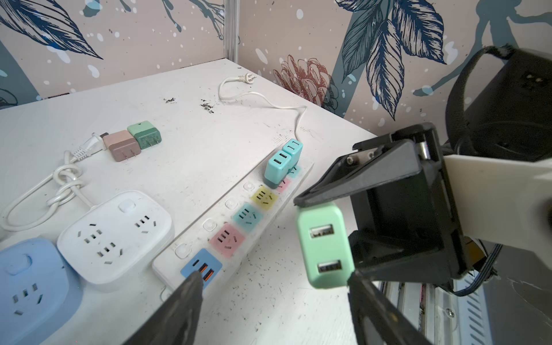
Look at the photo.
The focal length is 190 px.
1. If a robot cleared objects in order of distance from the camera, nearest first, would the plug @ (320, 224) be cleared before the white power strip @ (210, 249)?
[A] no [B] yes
B
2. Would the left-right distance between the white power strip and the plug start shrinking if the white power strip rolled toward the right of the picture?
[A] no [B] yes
B
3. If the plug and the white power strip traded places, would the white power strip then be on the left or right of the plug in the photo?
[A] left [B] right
B
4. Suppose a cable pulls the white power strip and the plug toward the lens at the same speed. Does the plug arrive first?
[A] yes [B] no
A
